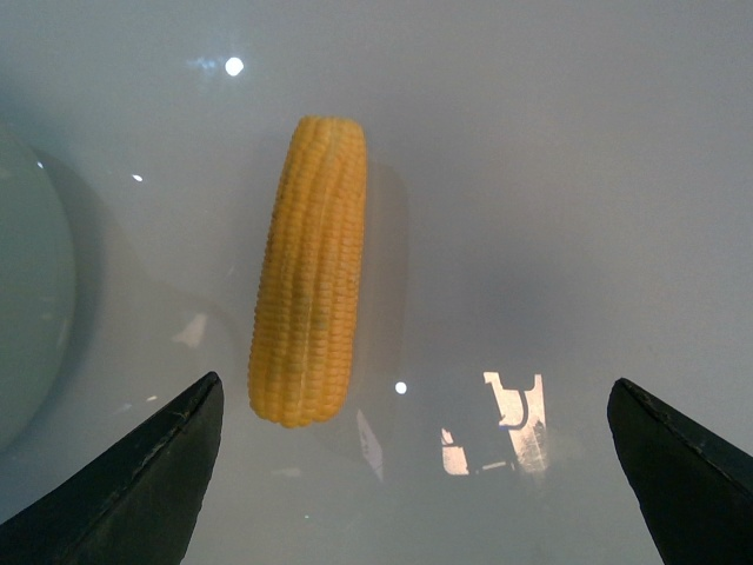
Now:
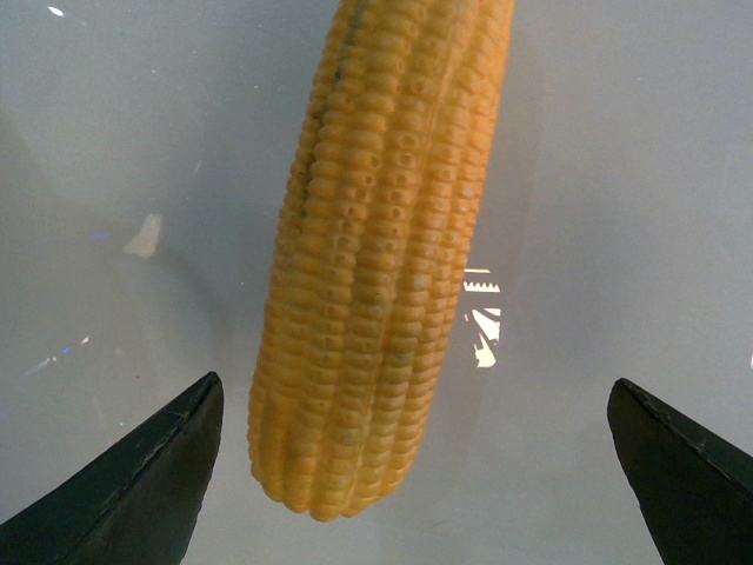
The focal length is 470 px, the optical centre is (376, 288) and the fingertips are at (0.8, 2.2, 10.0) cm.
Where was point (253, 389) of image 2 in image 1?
[250, 355]
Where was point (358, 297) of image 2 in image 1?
[294, 294]
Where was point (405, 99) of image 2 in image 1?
[309, 203]
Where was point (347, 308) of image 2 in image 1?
[290, 301]
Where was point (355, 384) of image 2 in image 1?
[296, 339]
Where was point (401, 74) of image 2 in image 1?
[307, 193]
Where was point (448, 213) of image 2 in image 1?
[337, 253]
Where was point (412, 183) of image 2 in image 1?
[315, 239]
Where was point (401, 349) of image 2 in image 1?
[319, 320]
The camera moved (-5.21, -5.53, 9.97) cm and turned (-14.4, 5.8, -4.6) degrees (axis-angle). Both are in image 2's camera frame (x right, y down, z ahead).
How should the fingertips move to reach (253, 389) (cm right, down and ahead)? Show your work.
Same point in image 1: (250, 355)
Lens distortion: small
Without the rotation = (250, 355) rotated by (14.4, -5.8, 4.6) degrees = (197, 224)
Shift in y = 224 - 389 = -165 px
Pixels from centre = 224 - 288 = -64 px
Depth = (focal length * move down - pixels from centre * move ahead) / shift = (470 * (-5.53) - (-64) * 9.97) / (-165) = (-2599.1 - (-638.08)) / (-165) = -1961.02 / (-165) = 11.9 cm
Right of the camera = (x - centre x) * depth / focal length = (253 - 376) * 11.9 / 470 = -3.1 cm
Down from the camera = (y - centre y) * depth / focal length = (389 - 288) * 11.9 / 470 = 2.6 cm
From the fingertips = (right, down, depth) - fingertips = (-3.1, 2.6, 11.9) - (0.8, 2.2, 10.0) = (-3.9, 0.4, 1.9) cm
Would closing now pinch that exact spot? maybe
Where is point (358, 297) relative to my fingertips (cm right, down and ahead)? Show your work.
Same point in image 1: (294, 294)
Lens distortion: small
Without the rotation = (294, 294) rotated by (14.4, -5.8, 4.6) degrees = (245, 163)
Shift in y = 163 - 297 = -134 px
Pixels from centre = 163 - 288 = -125 px
Depth = (focal length * move down - pixels from centre * move ahead) / shift = (470 * (-5.53) - (-125) * 9.97) / (-134) = (-2599.1 - (-1246.25)) / (-134) = -1352.85 / (-134) = 10.1 cm
Right of the camera = (x - centre x) * depth / focal length = (358 - 376) * 10.1 / 470 = -0.4 cm
Down from the camera = (y - centre y) * depth / focal length = (297 - 288) * 10.1 / 470 = 0.2 cm
From the fingertips = (right, down, depth) - fingertips = (-0.4, 0.2, 10.1) - (0.8, 2.2, 10.0) = (-1.2, -2.0, 0.1) cm
Would closing now pinch that exact spot? maybe
